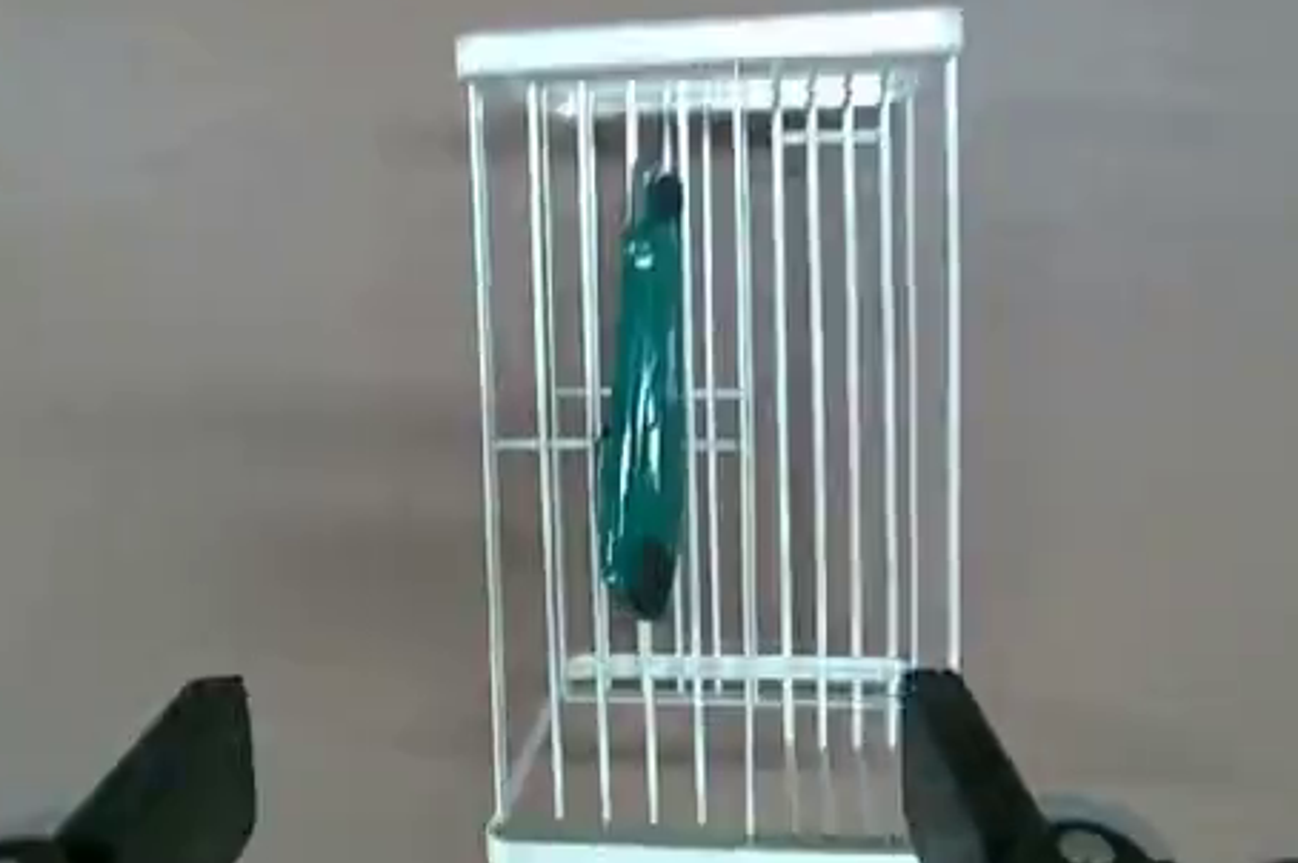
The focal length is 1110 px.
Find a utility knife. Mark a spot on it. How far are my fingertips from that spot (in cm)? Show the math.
Where the fingertips would meet: pixel (586, 678), depth ≈ 15.6 cm
Utility knife: pixel (647, 398), depth ≈ 43.8 cm
Forward = object depth - fingertip depth = 43.8 - 15.6 = 28.2 cm
Right of the fingertips ≈ 0.9 cm
Down from the fingertips ≈ -1.2 cm
Distance = √(forward² + right² + down²) = √(28.2² + 0.9² + (-1.2)²) = 28.2 cm
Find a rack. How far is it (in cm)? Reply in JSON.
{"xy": [927, 341], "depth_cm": 55.4}
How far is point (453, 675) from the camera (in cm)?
59.4
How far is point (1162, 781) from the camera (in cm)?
55.4
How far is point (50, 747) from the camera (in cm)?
62.5
